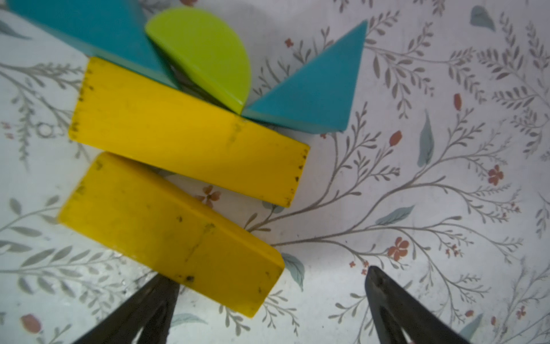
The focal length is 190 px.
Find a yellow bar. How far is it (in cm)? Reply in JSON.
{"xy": [127, 208], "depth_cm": 7.5}
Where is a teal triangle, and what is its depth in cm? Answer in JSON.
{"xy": [308, 104], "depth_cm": 7.2}
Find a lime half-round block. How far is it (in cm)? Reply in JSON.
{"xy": [199, 42], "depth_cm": 6.2}
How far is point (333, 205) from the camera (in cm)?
11.3
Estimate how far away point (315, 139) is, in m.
0.105
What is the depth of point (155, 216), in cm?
7.7
